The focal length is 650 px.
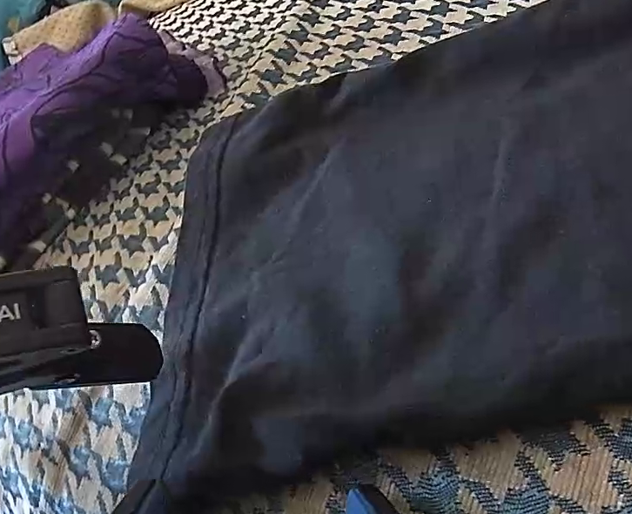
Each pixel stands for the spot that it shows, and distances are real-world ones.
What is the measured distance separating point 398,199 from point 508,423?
101 millimetres

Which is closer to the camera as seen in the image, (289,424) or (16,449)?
(289,424)

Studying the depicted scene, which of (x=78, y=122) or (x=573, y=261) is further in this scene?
(x=78, y=122)

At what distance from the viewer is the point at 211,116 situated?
15.82 inches

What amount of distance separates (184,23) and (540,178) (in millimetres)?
442

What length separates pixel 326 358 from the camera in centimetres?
19.3

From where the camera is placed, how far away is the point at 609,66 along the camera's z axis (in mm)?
225

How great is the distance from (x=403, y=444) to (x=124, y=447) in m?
0.112

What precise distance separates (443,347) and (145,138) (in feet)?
1.000

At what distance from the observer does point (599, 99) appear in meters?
0.214

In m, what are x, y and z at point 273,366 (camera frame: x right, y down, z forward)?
(-0.013, 0.034, 0.200)

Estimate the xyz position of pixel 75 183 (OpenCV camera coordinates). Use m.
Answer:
(-0.151, -0.050, 0.392)

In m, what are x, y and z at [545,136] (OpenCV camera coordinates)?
(0.080, -0.044, 0.216)

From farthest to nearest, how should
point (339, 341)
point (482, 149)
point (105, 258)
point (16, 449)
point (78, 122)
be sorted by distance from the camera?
point (78, 122), point (105, 258), point (16, 449), point (482, 149), point (339, 341)

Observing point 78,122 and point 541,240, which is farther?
point 78,122

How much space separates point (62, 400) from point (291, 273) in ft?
0.378

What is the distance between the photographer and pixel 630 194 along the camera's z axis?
179mm

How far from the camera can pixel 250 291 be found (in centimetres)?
23.4

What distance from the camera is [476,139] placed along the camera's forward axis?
0.235m

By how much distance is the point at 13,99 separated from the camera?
0.432m

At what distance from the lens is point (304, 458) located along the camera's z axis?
17.5 cm

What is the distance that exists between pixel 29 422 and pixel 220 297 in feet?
0.363

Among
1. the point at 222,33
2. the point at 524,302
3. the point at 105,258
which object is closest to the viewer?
the point at 524,302
